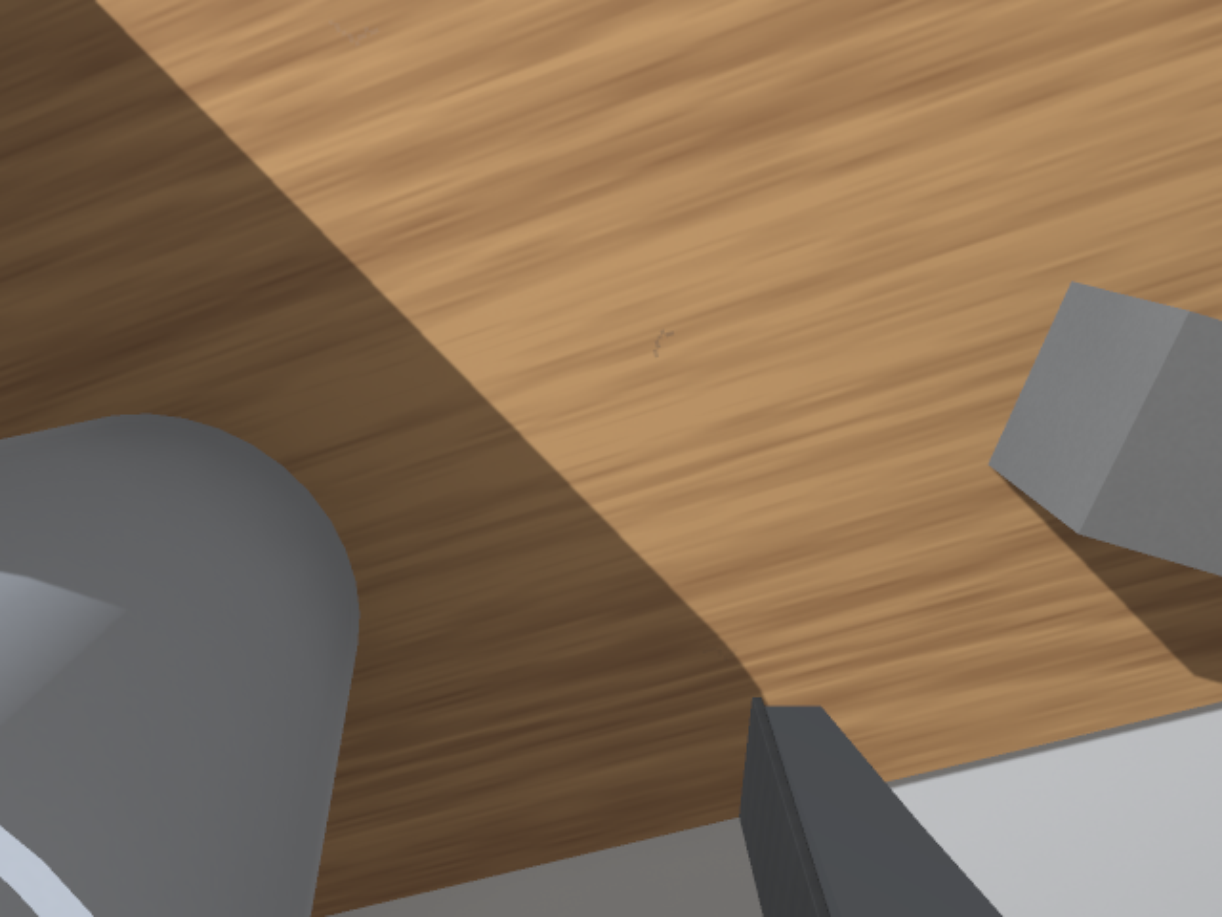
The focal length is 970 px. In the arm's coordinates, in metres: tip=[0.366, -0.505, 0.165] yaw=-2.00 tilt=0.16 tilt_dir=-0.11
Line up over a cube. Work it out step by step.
Cube: at (1179, 438)
Where the gripper would land: (452, 491)
Error right in the picture ≈ 0.087 m
Error up in the picture ≈ 0.017 m
Picture right, in the arm's axes = (cos(yaw), sin(yaw)) = (cos(-2.00), sin(-2.00)) = (-0.416, -0.909)
Picture up, in the arm's axes = (-sin(yaw), cos(yaw)) = (0.909, -0.416)
Move = error right × picture right + error up × picture up = 0.087 × (-0.416, -0.909) + 0.017 × (0.909, -0.416) = (-0.021, -0.086) m
Goal = tip + move = (0.366, -0.505) + (-0.021, -0.086) = (0.345, -0.591) m
Distance to move = √((-0.021)² + (-0.086)²) = 0.089 m
Already lined up (within 0.02 m)? 0.089 ≥ 0.02, so no
